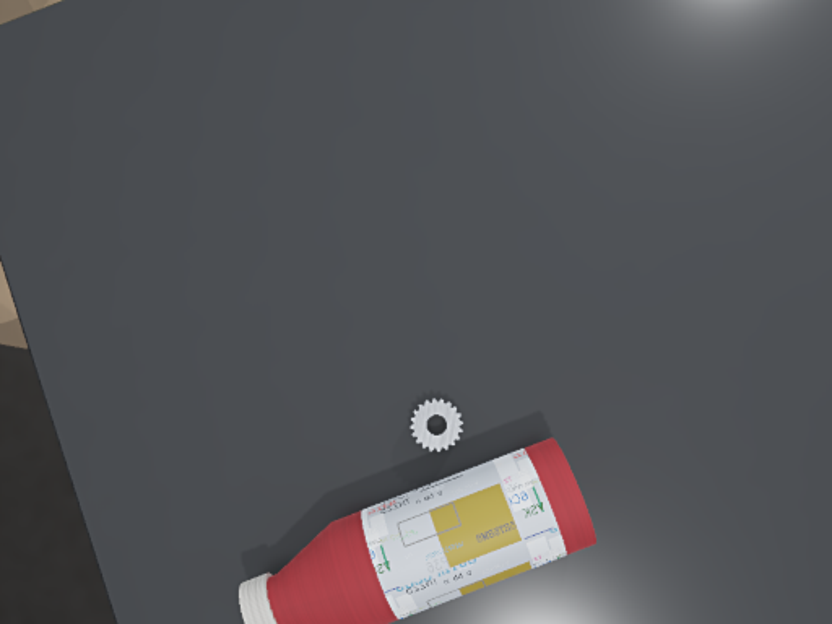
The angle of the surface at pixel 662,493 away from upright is 90°.
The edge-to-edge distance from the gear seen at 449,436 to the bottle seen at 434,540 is 1.5 cm.
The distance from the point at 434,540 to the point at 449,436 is 6.2 cm.
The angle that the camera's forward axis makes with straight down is 8°.
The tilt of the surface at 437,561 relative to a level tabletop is 11°.
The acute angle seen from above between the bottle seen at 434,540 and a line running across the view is 21°.
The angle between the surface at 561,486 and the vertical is 76°.
